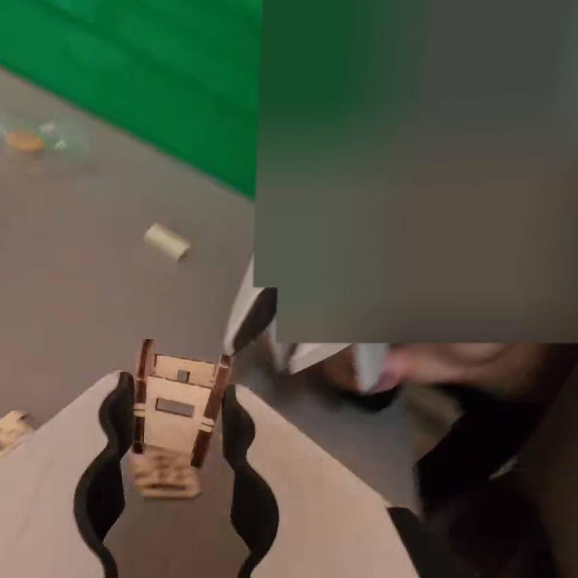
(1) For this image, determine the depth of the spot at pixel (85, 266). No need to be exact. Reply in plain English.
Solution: Its depth is about 32 cm.
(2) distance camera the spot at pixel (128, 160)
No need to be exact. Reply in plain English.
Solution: The camera is 44 cm from the spot at pixel (128, 160).
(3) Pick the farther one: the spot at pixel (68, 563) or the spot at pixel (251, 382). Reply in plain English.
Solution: The spot at pixel (251, 382), it's more distant.
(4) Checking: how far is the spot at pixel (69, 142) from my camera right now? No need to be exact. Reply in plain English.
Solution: The depth is 41 cm.
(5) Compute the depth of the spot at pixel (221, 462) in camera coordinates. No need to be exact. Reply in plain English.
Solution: About 26 cm from the camera.
